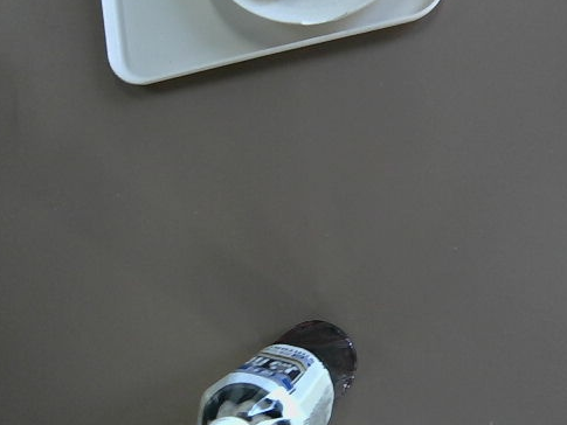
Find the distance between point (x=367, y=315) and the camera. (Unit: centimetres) 45
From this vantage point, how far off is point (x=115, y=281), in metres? 0.52
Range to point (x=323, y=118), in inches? 18
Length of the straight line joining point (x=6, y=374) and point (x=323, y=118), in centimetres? 41
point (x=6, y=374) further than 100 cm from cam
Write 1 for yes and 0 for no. 0
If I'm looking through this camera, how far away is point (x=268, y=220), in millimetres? 476
